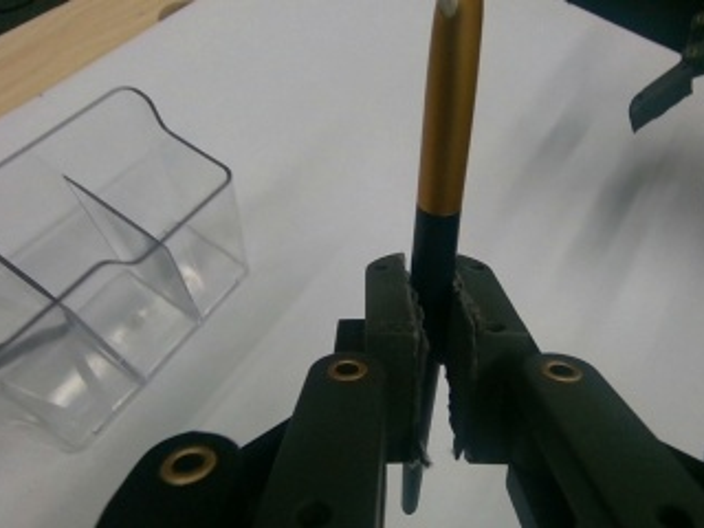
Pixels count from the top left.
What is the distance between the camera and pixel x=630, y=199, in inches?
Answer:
13.4 in.
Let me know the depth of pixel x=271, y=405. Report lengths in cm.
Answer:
24.9 cm.
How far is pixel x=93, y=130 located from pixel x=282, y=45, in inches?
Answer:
8.7 in.
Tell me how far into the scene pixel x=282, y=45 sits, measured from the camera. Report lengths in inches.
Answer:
15.2 in.
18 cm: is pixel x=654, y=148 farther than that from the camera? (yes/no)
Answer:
Yes.
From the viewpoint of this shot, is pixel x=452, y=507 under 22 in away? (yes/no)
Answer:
Yes.
